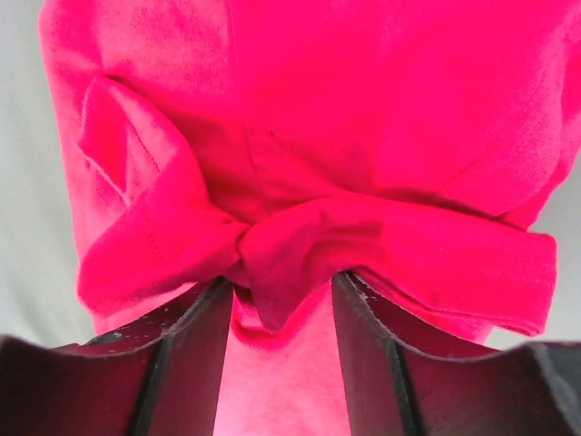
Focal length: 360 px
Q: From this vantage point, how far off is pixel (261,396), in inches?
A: 8.0
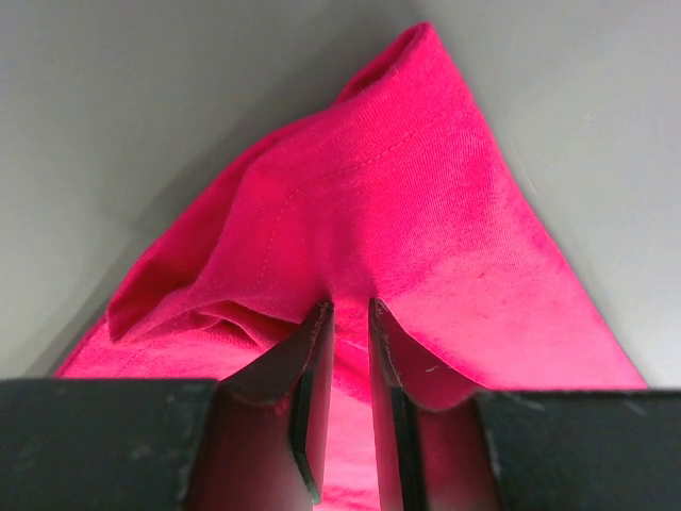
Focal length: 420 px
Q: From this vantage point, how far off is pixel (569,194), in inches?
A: 5.7
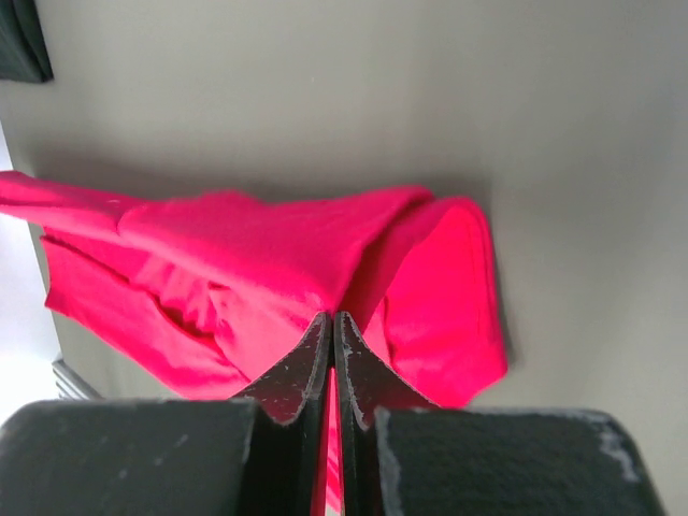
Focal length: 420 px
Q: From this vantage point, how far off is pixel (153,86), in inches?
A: 13.2
